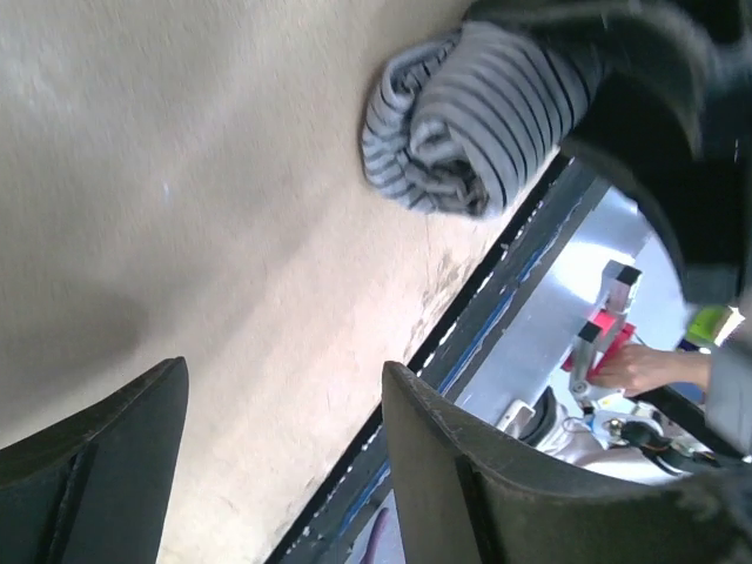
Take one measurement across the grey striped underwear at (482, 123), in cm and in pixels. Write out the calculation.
Actual size ~ 6.6 cm
Opposite edges: (370, 98), (558, 141)
Apparent size = sqrt((558 - 370)**2 + (141 - 98)**2) = 193 px
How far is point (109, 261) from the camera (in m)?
0.13
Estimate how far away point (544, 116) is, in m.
0.16
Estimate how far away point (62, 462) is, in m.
0.07
